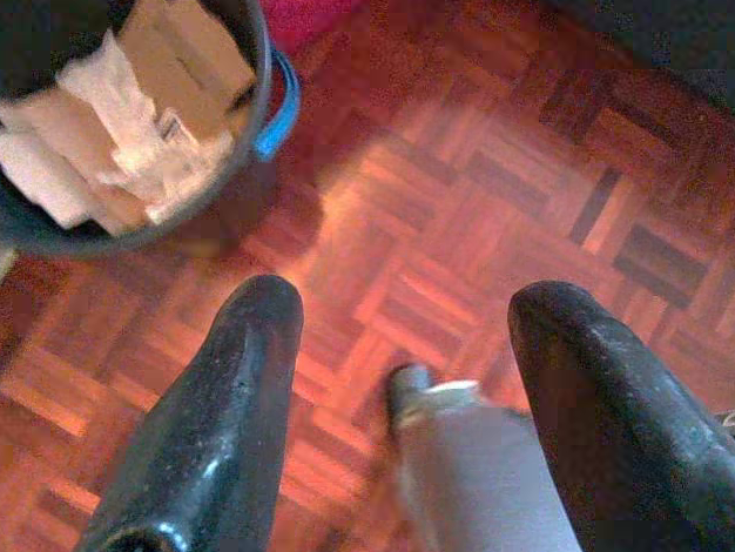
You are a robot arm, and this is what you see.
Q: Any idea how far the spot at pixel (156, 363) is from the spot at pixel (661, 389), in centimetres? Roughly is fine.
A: About 65 cm.
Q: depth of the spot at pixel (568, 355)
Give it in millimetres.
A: About 76 mm.
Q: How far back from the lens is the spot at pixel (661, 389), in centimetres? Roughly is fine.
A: About 6 cm.
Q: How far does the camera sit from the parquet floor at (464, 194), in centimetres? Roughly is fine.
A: About 65 cm.
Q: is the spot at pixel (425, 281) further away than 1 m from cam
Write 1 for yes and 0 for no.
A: 0
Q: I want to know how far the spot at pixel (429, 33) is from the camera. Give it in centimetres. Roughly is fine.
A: About 66 cm.
